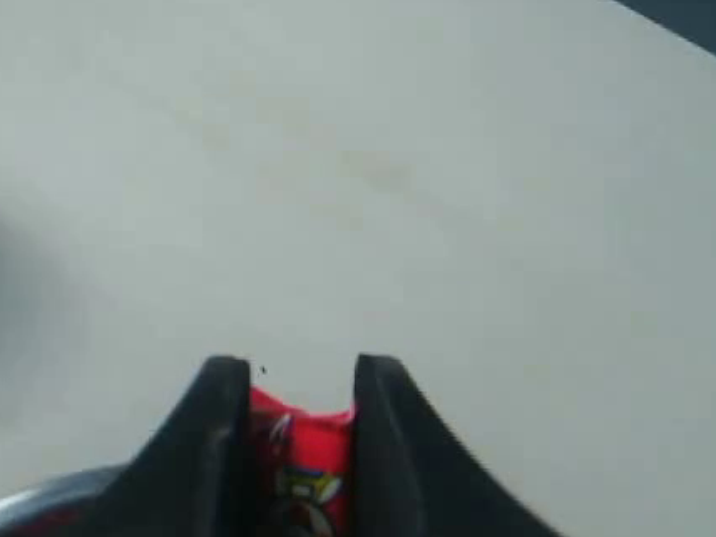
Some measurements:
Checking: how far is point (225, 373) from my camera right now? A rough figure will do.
roughly 11 cm
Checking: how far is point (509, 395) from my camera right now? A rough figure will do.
roughly 30 cm
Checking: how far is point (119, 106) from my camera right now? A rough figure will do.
roughly 33 cm
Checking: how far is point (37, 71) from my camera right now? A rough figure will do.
roughly 33 cm
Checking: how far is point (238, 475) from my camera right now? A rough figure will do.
roughly 10 cm
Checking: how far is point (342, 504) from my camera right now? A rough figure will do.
roughly 10 cm
